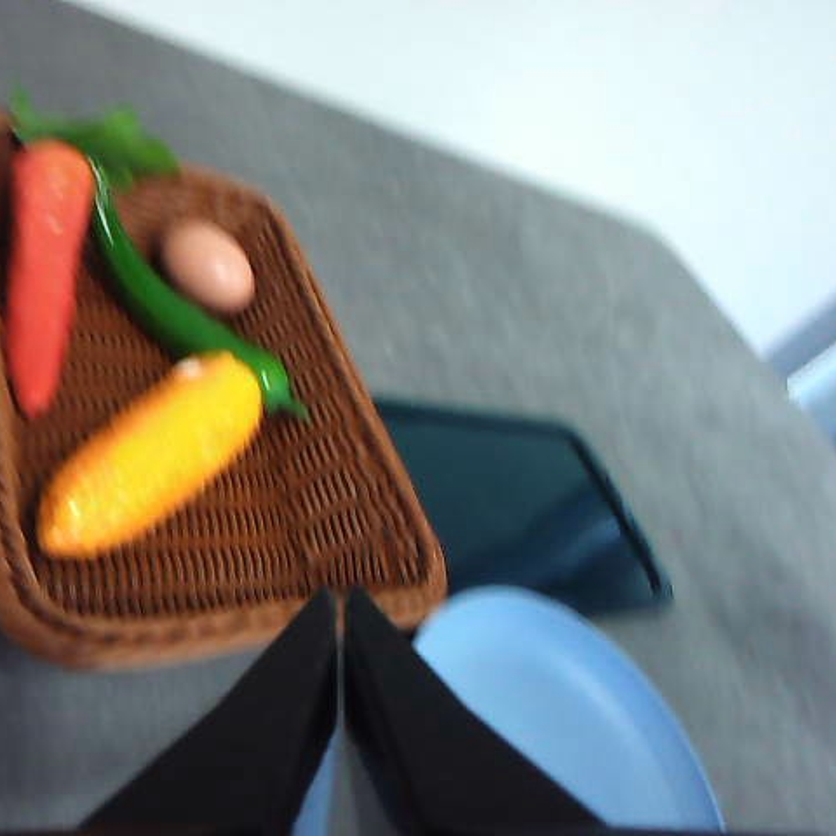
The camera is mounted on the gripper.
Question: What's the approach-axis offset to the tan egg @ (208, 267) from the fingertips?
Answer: 13.4 inches

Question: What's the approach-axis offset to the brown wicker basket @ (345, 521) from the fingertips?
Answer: 9.4 inches

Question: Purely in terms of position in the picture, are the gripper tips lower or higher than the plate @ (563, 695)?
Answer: higher

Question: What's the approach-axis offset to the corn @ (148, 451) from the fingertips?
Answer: 7.5 inches

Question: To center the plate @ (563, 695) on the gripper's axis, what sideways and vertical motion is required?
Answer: right: 4.8 inches; down: 8.8 inches

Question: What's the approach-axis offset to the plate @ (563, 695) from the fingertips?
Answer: 9.8 inches

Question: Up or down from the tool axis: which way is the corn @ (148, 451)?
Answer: down

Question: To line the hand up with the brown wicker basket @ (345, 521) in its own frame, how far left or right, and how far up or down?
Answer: right: 0.1 inches; down: 4.4 inches

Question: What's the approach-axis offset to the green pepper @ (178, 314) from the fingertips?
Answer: 11.9 inches

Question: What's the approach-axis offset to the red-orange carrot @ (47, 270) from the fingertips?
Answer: 10.3 inches

